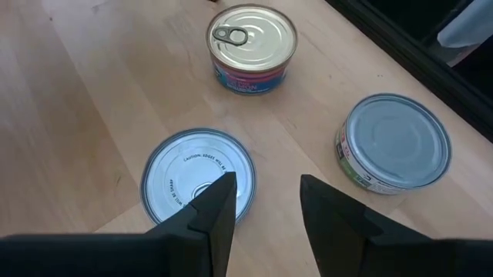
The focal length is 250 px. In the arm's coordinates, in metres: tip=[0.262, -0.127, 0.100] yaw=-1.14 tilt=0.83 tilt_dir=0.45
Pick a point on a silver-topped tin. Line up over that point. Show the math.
Silver-topped tin: at (201, 154)
Where the gripper would land: (263, 220)
Offset right in the picture ≈ -0.047 m
Offset up in the picture ≈ 0.044 m
Picture right, in the arm's axes = (cos(yaw), sin(yaw)) = (cos(-1.14), sin(-1.14)) = (0.418, -0.909)
Picture up, in the arm's axes = (-sin(yaw), cos(yaw)) = (0.909, 0.418)
Move = offset right × picture right + offset up × picture up = -0.047 × (0.418, -0.909) + 0.044 × (0.909, 0.418) = (0.020, 0.061) m
Goal = tip + move = (0.262, -0.127) + (0.020, 0.061) = (0.282, -0.066) m
Distance to move = √(0.020² + 0.061²) = 0.064 m
Already lined up (within 0.02 m)? 0.064 ≥ 0.02, so no
